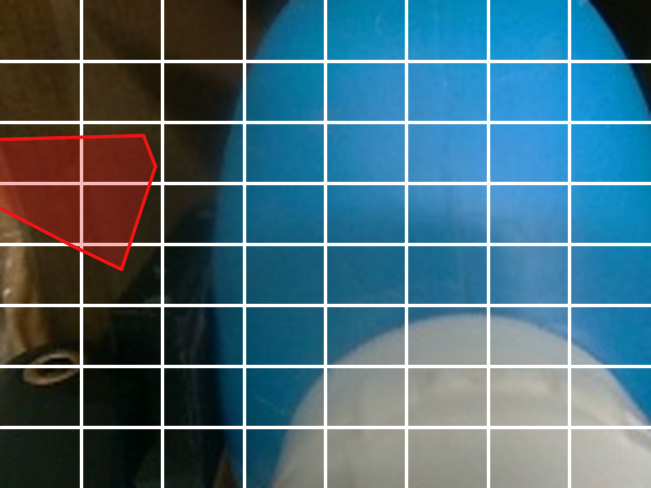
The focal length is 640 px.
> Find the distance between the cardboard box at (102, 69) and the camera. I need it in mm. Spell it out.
Ninety-three millimetres
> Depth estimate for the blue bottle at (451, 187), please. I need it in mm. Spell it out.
Sixty-five millimetres
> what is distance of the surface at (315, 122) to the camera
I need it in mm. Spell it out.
Seventy millimetres
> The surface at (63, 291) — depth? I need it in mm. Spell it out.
Seventy-four millimetres
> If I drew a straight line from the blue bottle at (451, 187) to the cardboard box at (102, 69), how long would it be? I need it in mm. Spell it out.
Fifty-six millimetres
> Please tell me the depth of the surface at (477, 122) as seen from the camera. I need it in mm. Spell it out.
Sixty-six millimetres
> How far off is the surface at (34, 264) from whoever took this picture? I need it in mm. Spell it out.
Eighty-one millimetres
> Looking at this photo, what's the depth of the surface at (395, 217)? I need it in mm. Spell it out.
Sixty-six millimetres
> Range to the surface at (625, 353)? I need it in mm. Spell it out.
Seventy millimetres
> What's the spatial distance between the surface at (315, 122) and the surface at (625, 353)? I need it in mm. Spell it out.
Forty-three millimetres
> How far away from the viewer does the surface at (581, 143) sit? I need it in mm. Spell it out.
Sixty-eight millimetres
